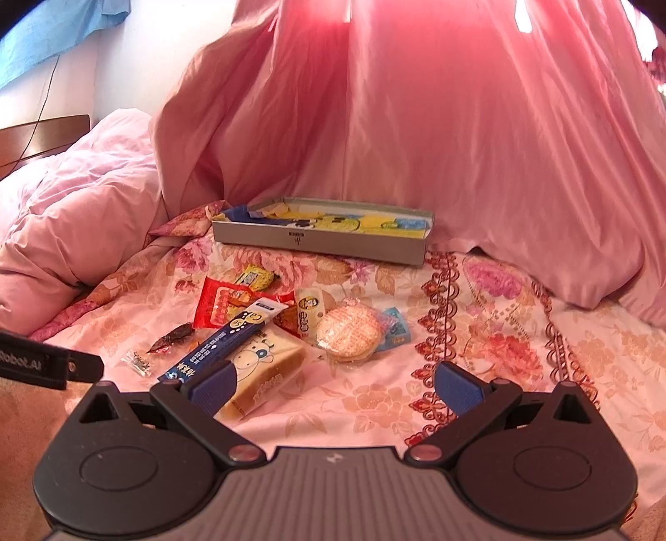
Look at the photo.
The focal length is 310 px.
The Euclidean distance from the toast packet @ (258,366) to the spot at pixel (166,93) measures 110.7 centimeters.
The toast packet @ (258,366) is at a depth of 28.2 centimeters.
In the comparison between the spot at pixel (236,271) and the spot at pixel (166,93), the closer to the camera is the spot at pixel (236,271).
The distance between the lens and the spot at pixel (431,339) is 36.7 centimeters.
